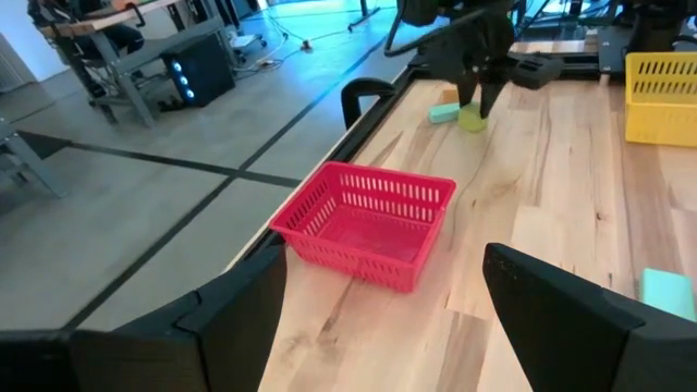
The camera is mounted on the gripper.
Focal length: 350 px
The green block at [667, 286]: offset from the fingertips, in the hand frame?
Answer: right by 22.6cm; down by 9.6cm; forward by 12.9cm
